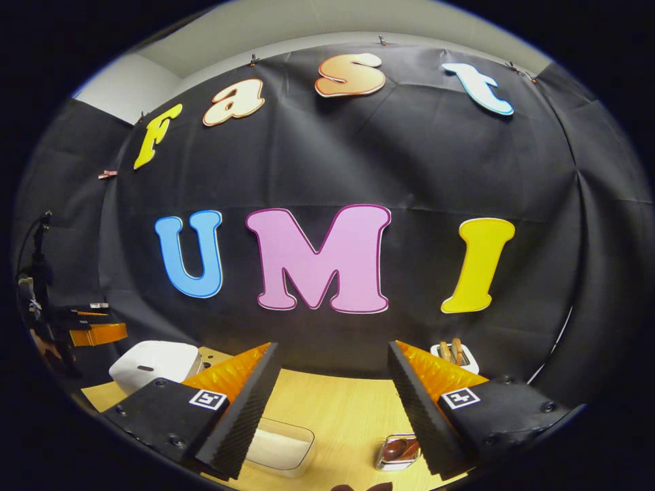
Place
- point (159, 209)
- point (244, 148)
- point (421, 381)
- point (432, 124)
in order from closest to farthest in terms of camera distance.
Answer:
point (421, 381) < point (432, 124) < point (244, 148) < point (159, 209)

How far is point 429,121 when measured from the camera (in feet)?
1.43

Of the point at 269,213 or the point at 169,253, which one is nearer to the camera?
the point at 269,213

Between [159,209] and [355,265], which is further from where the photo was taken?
[159,209]

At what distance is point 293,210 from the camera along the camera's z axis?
20.74 inches

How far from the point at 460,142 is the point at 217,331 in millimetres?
1030

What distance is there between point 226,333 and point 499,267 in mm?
904

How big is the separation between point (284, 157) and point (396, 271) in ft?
1.42

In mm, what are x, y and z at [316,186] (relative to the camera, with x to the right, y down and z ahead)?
(-25, -163, 514)

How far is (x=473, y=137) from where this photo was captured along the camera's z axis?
1.359 feet

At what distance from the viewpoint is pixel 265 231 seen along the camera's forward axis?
21.12 inches

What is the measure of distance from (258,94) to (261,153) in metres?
0.27

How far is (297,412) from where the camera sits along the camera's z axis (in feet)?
1.45

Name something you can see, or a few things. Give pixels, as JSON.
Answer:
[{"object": "rice cooker", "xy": [155, 361]}, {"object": "small chopstick holder", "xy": [398, 451]}]

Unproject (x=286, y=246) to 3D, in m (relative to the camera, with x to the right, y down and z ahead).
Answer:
(-0.101, 0.003, 0.536)

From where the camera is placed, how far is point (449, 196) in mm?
458

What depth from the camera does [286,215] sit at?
526mm

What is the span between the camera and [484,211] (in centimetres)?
43.9
